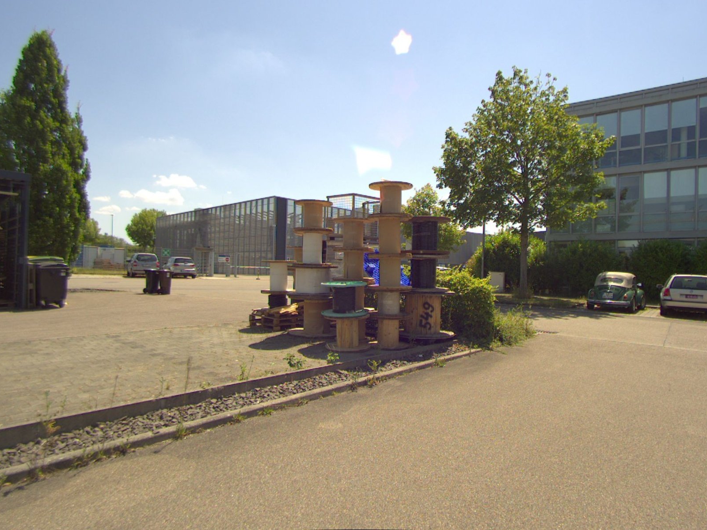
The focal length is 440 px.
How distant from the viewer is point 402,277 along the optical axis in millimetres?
9456

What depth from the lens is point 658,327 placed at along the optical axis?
1147 centimetres

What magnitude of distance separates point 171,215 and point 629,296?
222 ft

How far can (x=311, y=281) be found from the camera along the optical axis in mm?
8593

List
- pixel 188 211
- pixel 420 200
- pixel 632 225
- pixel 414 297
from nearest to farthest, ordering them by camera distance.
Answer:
1. pixel 414 297
2. pixel 632 225
3. pixel 420 200
4. pixel 188 211

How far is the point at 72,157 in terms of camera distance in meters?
16.9

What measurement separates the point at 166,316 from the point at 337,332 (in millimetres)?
5115

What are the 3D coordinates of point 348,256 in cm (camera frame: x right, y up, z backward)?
(-9, 15, -814)

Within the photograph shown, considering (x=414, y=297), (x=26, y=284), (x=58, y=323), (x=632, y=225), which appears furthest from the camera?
(x=632, y=225)

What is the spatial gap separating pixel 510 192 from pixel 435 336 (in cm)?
1377

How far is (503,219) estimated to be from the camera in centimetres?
2256

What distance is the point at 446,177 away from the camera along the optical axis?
65.3 feet

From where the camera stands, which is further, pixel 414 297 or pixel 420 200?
pixel 420 200

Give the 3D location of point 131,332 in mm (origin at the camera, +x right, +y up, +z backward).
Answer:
(-4192, -1224, -8285)

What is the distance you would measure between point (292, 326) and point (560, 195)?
14.3 m

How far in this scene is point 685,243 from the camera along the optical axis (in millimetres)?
22813

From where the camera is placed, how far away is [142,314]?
1068 centimetres

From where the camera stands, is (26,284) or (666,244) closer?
(26,284)

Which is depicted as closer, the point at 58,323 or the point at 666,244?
the point at 58,323

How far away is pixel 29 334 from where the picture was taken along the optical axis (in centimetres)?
783

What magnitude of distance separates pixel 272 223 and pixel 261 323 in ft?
141

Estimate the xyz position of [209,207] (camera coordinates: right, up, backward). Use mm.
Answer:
(-20279, 7824, -61880)

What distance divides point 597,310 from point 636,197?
41.1ft
